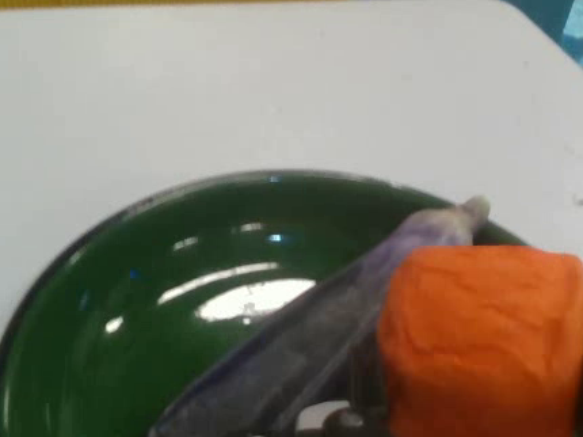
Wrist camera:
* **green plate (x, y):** [41, 368]
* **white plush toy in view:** no
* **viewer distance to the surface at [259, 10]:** 550 mm
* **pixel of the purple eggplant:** [285, 354]
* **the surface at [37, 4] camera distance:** 788 mm
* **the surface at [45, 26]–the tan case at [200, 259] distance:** tan case not visible
